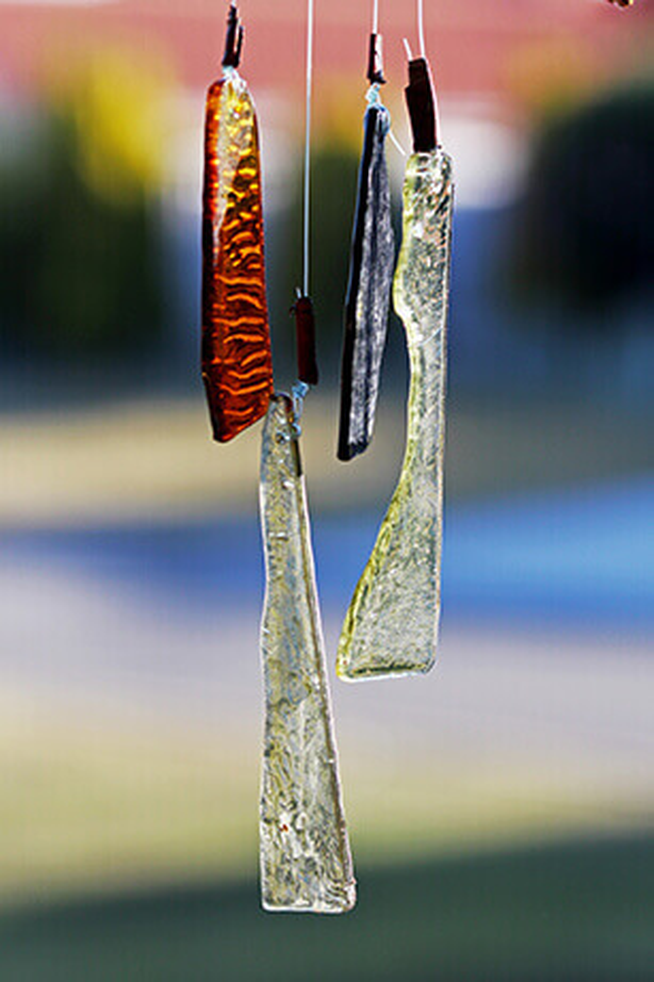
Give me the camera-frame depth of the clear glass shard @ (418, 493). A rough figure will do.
It's roughly 43cm from the lens.
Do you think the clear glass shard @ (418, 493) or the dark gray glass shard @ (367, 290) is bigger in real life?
I'd go with the clear glass shard.
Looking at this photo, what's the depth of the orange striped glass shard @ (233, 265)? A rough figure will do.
Roughly 41cm.
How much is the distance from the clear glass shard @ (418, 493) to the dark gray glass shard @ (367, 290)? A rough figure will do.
Estimated: 5cm.
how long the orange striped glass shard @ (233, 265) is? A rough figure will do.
8cm or so.
